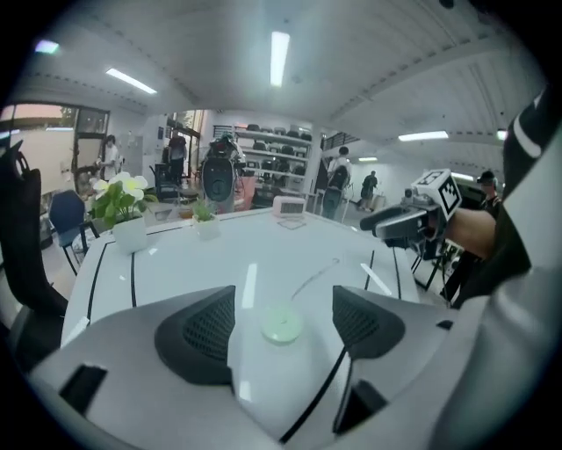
Is it more than 65 cm from the camera to the surface at [265, 249]? Reply YES or NO.
NO
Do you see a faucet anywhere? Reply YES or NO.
NO
Quick one: depth of the surface at [393, 272]? (Unit: centimeters) Just the number.
27.6
